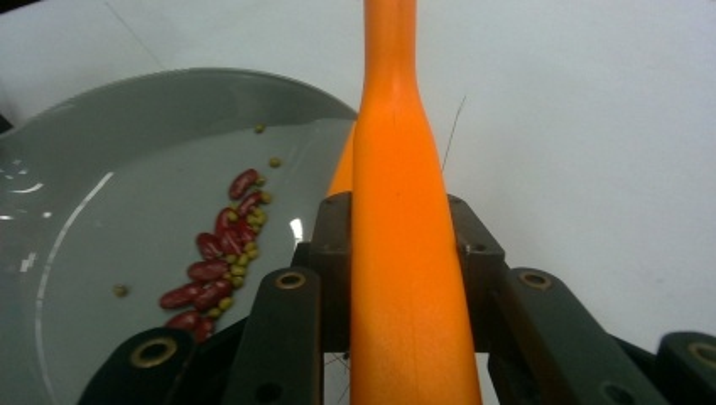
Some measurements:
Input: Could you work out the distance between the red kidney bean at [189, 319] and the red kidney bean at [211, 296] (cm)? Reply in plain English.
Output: Estimated: 1.2 centimeters.
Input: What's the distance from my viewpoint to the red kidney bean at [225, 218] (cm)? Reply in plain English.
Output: Close to 16.8 centimeters.
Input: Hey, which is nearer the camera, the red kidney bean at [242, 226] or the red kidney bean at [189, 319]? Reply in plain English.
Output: Closer: the red kidney bean at [189, 319]
